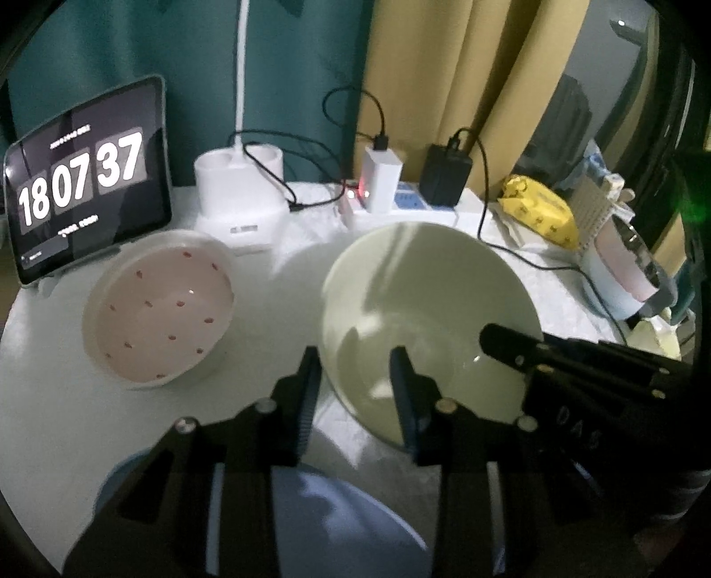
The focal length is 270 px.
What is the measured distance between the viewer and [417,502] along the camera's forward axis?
128 mm

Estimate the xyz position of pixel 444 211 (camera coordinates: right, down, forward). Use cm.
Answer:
(10.4, -8.6, 29.3)

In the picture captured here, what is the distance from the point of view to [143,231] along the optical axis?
21.5 cm

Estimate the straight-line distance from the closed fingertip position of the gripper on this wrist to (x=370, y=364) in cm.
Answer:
2.8

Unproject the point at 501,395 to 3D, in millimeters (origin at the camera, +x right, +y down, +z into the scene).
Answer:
(77, 57, 120)

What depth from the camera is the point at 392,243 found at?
0.477 ft

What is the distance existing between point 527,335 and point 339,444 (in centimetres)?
12.9

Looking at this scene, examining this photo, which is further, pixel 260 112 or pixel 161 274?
pixel 260 112

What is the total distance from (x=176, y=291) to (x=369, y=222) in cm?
19.7

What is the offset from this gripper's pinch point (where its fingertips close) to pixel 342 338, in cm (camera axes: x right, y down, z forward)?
(-0.6, -0.7, 1.5)

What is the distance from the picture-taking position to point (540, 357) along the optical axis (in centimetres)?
9.4

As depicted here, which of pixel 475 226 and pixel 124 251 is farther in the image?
pixel 475 226

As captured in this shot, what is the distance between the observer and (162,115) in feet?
0.601

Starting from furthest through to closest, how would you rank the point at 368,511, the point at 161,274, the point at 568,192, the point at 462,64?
1. the point at 568,192
2. the point at 462,64
3. the point at 161,274
4. the point at 368,511

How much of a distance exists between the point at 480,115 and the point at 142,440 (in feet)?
1.522

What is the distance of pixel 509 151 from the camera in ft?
0.959

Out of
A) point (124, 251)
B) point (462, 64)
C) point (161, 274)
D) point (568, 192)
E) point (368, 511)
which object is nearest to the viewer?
point (368, 511)

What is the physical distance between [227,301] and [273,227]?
0.112m

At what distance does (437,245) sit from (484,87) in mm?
256

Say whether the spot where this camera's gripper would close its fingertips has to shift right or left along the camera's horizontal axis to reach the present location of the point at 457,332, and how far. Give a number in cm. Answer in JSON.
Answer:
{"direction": "right", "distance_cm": 6.7}

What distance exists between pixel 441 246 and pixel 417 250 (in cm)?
1.5

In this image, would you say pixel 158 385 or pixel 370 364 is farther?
pixel 370 364

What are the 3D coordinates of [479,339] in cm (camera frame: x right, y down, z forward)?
(7.3, 3.0, 14.4)

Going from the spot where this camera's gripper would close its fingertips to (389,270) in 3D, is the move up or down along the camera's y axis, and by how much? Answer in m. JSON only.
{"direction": "up", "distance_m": 0.044}

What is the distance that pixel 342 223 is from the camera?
290 mm

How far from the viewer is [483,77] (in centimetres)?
22.3

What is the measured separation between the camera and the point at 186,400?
0.148 meters
